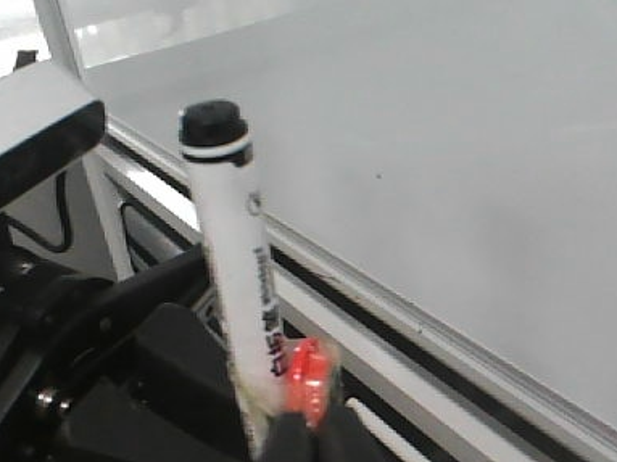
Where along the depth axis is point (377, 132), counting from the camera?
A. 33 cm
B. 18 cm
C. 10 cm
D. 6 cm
A.
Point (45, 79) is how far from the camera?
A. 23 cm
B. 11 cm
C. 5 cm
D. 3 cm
A.
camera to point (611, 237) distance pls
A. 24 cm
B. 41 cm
A.
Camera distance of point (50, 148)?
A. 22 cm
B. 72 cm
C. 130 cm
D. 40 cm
A.
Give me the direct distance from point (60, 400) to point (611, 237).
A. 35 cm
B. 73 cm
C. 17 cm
C.
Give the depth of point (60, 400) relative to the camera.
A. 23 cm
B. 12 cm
A.
